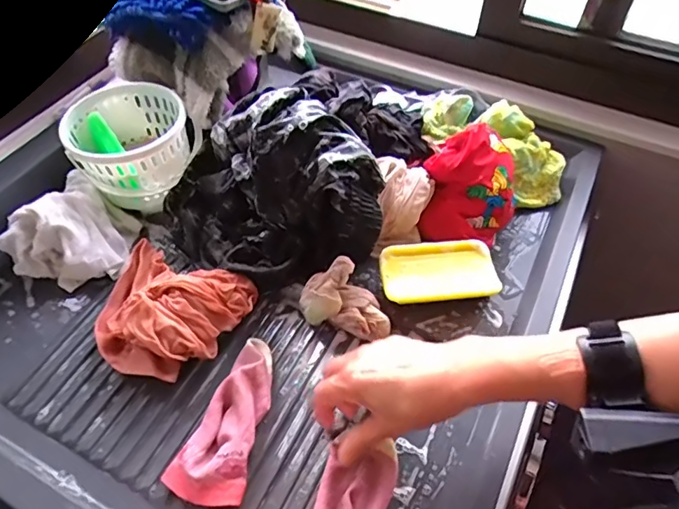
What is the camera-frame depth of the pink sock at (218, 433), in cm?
45.3
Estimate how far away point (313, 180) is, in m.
0.485
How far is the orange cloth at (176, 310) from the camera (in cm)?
50.2
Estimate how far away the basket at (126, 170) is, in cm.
61.4
